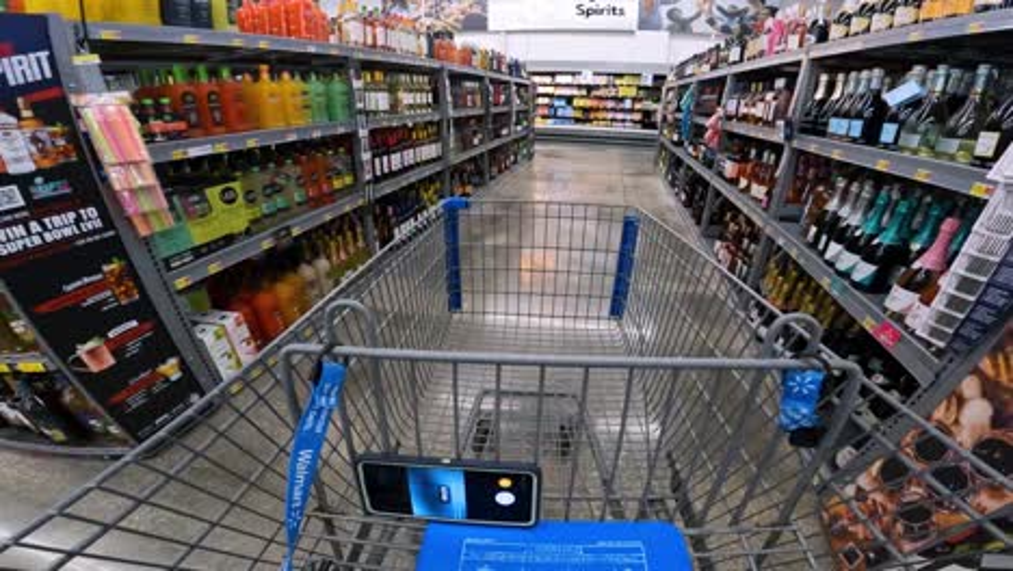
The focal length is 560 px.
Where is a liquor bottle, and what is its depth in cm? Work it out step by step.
Pixel: (921, 273)
Endpoints: (890, 316), (959, 219)
Size in pixels = sqrt((959 - 890)^2 + (316 - 219)^2) = 119 px
Actual size: about 33.4 cm
Depth = focal length * actual size / size in pixels = 560 * 33.4 / 119 = 157.2 cm
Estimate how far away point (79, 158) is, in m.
1.491
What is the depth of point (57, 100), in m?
1.434
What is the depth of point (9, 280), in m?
1.410
